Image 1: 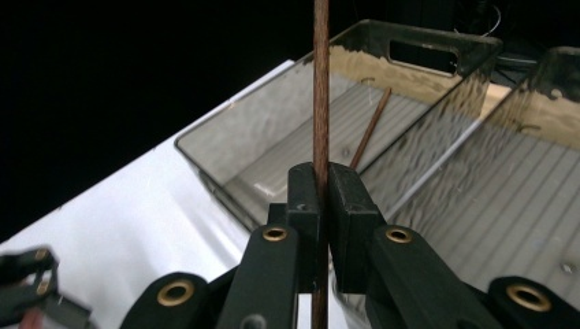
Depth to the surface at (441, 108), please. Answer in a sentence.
The surface at (441, 108) lies at roughly 8.8 inches from the camera.
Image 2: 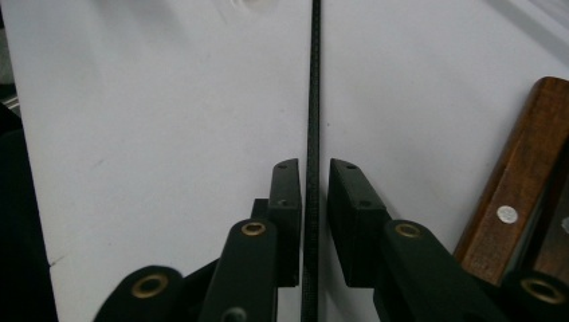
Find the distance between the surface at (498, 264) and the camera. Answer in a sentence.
The range from the camera to the surface at (498, 264) is 3.6 inches.
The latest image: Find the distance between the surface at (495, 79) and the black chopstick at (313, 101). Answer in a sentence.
The distance of the surface at (495, 79) from the black chopstick at (313, 101) is about 3.1 inches.
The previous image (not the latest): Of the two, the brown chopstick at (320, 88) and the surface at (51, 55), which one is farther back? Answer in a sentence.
Of the brown chopstick at (320, 88) and the surface at (51, 55), the more distant from the viewpoint is the surface at (51, 55).
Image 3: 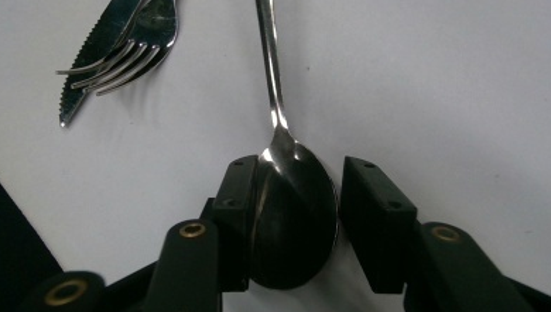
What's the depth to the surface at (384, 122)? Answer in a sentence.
The camera is separated from the surface at (384, 122) by 4.8 inches.
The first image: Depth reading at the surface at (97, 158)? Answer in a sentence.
The camera sees the surface at (97, 158) at a depth of 19.4 inches.
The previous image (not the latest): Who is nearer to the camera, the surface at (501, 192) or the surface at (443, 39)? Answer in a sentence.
Checking the surface at (501, 192) against the surface at (443, 39), the one with less depth is the surface at (501, 192).
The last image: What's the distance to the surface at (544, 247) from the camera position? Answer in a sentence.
The estimated depth of the surface at (544, 247) from the camera is 4.1 inches.
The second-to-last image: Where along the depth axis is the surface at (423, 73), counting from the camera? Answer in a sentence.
Looking through the camera, the surface at (423, 73) is about 5.2 inches away.
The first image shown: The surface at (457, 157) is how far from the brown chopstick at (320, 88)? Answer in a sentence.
From the brown chopstick at (320, 88) to the surface at (457, 157) it is 5.3 inches.
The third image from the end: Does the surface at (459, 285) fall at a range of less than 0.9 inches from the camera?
no
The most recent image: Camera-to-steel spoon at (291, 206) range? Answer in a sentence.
The steel spoon at (291, 206) is at a depth of 3.6 inches.
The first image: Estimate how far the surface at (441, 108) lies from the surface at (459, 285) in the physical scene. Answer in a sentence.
The 3D distance between the surface at (459, 285) and the surface at (441, 108) comes to 7.9 inches.
